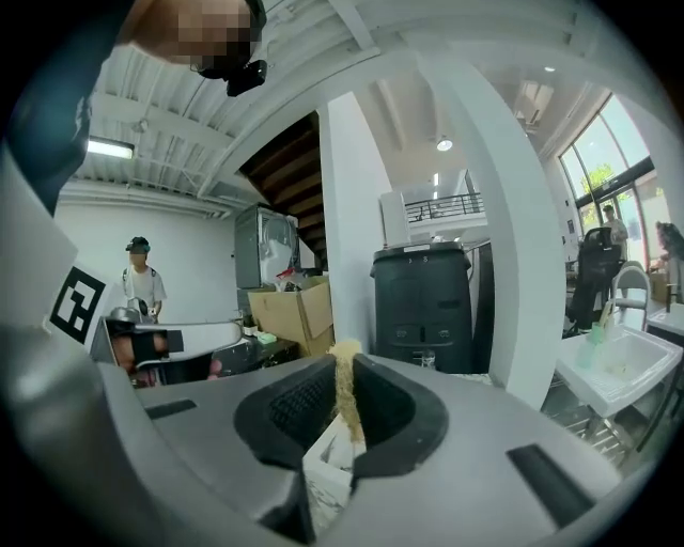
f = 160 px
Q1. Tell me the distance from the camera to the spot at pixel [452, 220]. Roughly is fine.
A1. Maybe 16 feet.

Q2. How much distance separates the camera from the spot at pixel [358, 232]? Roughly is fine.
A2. Its depth is about 4 feet.

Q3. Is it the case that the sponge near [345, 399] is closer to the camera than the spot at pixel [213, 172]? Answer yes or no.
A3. yes

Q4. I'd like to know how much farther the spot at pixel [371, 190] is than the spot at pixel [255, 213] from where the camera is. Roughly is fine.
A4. Just about 1 foot.

